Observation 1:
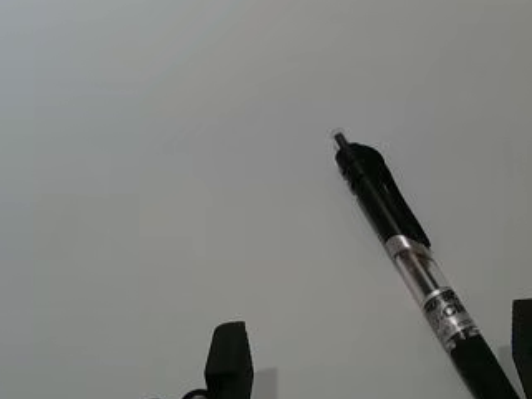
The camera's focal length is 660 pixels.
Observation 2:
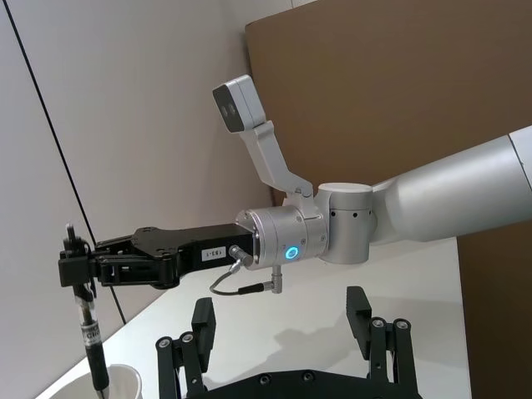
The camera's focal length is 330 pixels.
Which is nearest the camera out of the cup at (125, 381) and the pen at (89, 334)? pen
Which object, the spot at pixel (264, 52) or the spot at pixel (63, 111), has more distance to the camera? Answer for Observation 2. spot at pixel (264, 52)
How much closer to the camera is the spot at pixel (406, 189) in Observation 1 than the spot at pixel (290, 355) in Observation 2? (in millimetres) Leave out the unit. 196
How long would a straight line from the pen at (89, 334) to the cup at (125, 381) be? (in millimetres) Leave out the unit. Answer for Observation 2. 84
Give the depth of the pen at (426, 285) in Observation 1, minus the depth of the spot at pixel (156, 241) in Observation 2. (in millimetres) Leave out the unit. -46
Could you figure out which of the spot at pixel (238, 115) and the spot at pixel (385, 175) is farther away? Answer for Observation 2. spot at pixel (385, 175)
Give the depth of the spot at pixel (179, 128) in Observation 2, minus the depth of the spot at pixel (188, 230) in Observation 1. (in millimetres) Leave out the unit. 428
